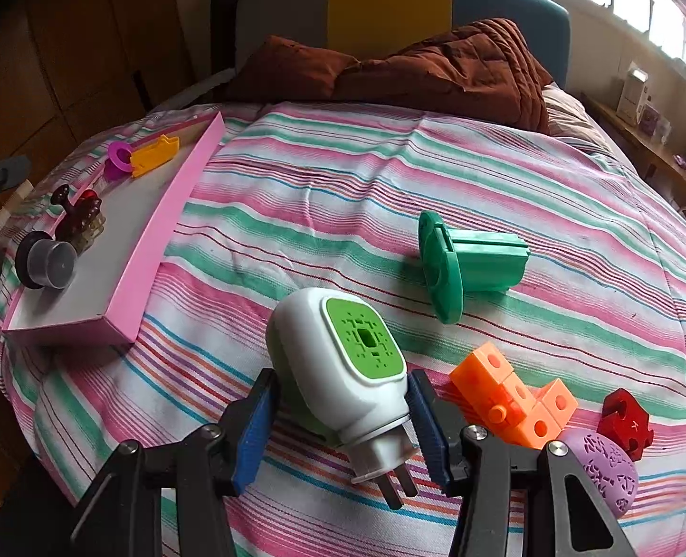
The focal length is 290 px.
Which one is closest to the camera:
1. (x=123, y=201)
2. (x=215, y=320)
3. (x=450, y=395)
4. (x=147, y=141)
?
(x=450, y=395)

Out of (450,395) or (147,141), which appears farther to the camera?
(147,141)

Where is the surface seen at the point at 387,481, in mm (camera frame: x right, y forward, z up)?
(17, 89, -75)

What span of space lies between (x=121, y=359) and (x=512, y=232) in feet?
0.93

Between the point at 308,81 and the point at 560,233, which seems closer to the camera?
the point at 560,233

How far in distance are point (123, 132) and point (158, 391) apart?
642mm

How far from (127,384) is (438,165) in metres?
0.29

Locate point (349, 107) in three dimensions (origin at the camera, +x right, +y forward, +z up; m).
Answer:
(0.009, 0.343, 0.229)

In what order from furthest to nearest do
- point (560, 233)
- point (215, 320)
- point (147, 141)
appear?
point (147, 141) > point (560, 233) > point (215, 320)

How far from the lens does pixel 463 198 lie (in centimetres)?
22.1

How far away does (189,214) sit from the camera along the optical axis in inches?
8.46

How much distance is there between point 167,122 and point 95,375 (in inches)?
19.52

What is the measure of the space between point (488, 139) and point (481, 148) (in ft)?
0.10

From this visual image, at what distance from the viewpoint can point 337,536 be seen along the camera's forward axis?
85 millimetres

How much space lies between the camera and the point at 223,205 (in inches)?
8.55

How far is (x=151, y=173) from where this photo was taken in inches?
10.89

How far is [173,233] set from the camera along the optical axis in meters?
0.20

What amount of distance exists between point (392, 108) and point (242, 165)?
0.22 m

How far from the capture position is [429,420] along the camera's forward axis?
0.08 metres

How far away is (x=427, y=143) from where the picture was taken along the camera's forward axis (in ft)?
0.89

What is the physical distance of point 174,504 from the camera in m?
0.09

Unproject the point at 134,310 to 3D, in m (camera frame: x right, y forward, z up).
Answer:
(-0.126, 0.143, -0.017)

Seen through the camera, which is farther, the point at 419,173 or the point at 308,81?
the point at 308,81
